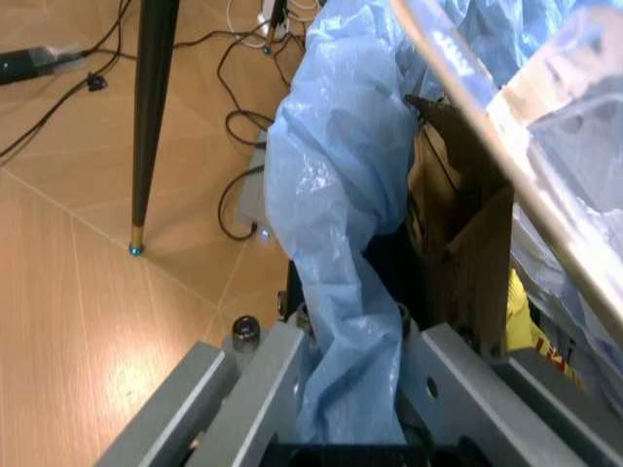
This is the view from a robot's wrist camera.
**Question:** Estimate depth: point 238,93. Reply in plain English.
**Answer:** 108.3 cm from the camera.

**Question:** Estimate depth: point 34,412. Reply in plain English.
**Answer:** 60.0 cm from the camera.

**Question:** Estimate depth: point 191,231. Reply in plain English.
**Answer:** 84.1 cm from the camera.

